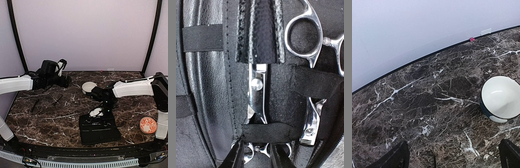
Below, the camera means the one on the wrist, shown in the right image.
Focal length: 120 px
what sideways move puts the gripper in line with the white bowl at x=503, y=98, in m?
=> right by 0.134
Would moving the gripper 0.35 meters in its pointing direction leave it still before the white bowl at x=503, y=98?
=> no
